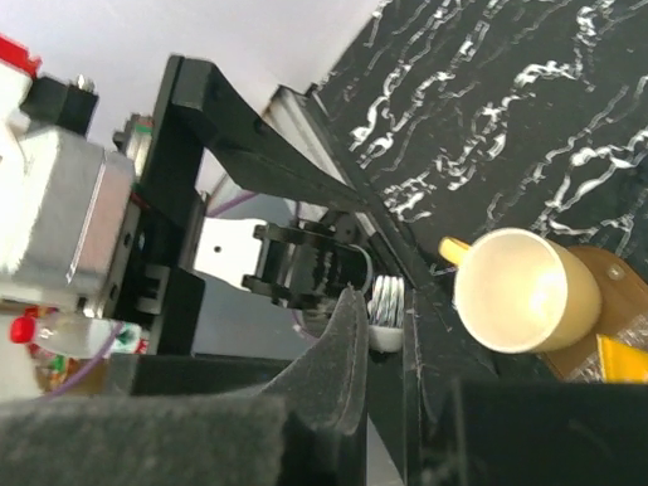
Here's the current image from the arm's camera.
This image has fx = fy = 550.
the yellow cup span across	0.10 m.
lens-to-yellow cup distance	0.38 m.
